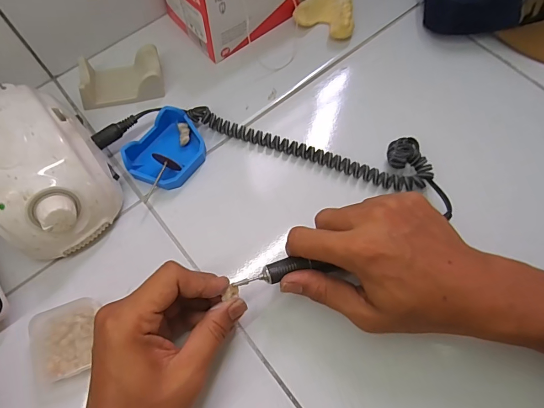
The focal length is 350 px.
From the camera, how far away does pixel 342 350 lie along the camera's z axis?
29.5 centimetres

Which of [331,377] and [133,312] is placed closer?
[133,312]

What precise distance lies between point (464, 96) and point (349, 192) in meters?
0.219

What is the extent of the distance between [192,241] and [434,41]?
36.0 cm

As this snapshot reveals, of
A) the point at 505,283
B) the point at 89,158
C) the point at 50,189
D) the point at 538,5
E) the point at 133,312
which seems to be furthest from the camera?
the point at 538,5

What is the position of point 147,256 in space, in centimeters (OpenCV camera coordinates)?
(-11.6, 4.9, 31.8)

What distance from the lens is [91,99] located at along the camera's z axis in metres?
0.366

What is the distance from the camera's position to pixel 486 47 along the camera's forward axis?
0.419 m

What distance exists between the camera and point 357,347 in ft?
0.967

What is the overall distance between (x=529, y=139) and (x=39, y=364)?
53.5 centimetres

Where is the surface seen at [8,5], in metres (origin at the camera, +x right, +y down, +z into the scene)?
(-0.370, -0.279, 0.467)

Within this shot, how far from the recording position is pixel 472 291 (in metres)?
0.240

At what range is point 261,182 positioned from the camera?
353 mm

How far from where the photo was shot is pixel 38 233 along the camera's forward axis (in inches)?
10.84

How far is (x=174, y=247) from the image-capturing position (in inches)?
12.69

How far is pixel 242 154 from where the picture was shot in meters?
0.360

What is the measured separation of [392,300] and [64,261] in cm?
28.1

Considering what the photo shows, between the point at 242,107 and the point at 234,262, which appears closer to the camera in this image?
the point at 234,262

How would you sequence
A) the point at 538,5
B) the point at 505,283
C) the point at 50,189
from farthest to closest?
the point at 538,5, the point at 50,189, the point at 505,283

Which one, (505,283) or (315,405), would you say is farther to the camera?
(315,405)

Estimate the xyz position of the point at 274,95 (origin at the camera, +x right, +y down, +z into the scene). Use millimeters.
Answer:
(2, -119, 388)

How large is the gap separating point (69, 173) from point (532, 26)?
0.499 m

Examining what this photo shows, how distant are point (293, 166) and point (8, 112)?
254mm
